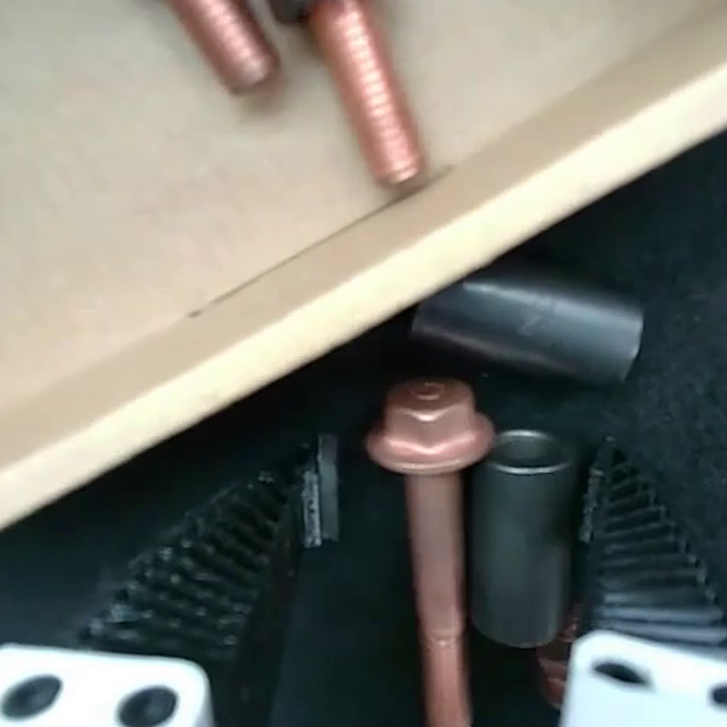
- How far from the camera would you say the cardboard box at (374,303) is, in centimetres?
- I'd estimate 8.1 centimetres.
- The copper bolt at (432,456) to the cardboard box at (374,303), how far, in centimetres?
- approx 3.4 centimetres
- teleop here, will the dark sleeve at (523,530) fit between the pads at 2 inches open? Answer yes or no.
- Yes
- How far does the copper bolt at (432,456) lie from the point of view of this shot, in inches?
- 4.2 inches.
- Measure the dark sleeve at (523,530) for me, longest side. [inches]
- 1.5 inches or so.
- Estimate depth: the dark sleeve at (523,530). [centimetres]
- I'd estimate 11.4 centimetres.
